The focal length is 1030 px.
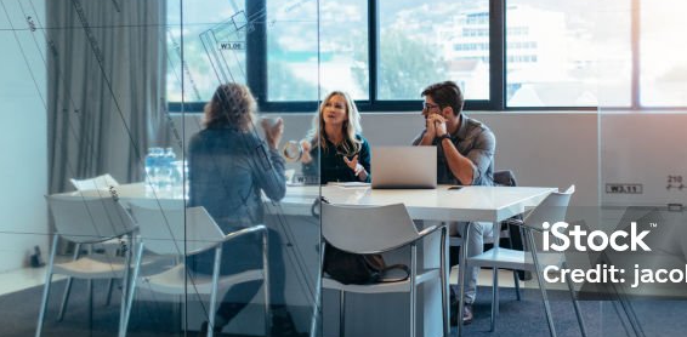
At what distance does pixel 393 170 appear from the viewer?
5413 mm

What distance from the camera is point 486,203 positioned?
467 cm

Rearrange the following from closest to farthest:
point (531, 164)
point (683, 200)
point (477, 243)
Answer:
point (683, 200) < point (477, 243) < point (531, 164)

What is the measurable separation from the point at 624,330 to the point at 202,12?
1.72m

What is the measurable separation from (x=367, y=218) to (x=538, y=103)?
3867mm

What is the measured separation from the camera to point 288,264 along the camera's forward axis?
337 cm

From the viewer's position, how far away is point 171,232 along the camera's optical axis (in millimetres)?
3441

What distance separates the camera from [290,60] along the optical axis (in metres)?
3.30

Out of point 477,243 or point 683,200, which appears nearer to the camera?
point 683,200

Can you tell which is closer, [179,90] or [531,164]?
[179,90]

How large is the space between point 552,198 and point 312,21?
205 cm

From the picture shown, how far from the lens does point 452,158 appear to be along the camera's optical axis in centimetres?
569

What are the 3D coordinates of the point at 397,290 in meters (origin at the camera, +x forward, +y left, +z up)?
(4.60, -0.24, -0.54)

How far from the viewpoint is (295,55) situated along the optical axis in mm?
3321

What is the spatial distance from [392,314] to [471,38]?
138 inches

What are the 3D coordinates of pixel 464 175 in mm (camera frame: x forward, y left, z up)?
(5644, -666, -37)

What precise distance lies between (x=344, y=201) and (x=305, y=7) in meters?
1.74

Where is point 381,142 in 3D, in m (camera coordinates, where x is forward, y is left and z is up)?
(8.27, -0.31, 0.21)

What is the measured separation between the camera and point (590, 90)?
25.6 feet

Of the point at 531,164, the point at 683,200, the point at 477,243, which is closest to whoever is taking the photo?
the point at 683,200

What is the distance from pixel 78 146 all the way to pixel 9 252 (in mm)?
457

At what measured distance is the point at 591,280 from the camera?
3.43m
